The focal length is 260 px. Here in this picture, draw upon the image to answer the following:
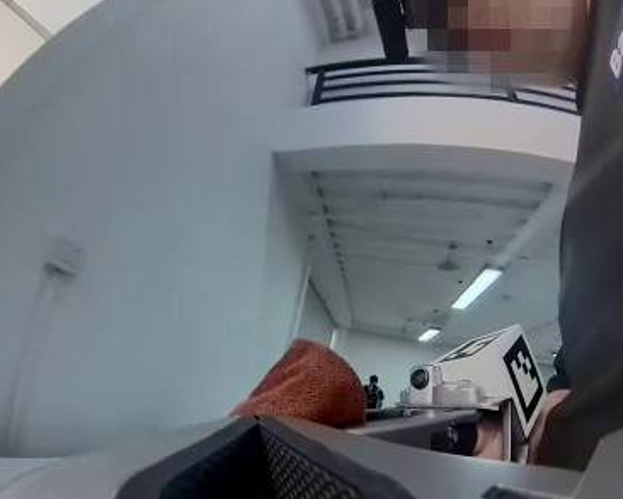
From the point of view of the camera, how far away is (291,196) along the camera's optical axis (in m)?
2.10

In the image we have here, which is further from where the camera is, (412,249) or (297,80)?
(412,249)

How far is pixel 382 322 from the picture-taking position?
5096 mm

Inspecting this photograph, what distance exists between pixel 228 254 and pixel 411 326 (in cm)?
451.0

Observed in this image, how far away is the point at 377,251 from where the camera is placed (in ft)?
9.97

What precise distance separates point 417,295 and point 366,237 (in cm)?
156.3

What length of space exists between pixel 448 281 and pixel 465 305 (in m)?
0.38

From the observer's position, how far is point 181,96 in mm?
884

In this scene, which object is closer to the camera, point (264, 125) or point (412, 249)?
point (264, 125)

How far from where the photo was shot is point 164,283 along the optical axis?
0.82m

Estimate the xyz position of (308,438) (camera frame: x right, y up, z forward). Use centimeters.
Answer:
(0.2, -6.6, 7.7)

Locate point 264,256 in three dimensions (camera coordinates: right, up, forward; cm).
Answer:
(-29.7, -4.0, 163.3)

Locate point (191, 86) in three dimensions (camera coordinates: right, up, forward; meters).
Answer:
(-0.463, 0.709, 0.935)

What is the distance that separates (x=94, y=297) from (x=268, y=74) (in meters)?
1.75

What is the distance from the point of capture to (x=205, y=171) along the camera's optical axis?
1048 millimetres

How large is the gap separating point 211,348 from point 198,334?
0.438ft

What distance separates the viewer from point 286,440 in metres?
0.07

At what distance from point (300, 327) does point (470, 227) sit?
2166 mm

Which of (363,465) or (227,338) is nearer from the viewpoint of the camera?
(363,465)

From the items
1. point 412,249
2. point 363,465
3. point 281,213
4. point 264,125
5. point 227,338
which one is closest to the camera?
point 363,465

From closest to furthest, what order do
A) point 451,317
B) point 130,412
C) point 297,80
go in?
1. point 130,412
2. point 297,80
3. point 451,317

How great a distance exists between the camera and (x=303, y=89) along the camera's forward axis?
2347 mm

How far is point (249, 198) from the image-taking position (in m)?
1.43
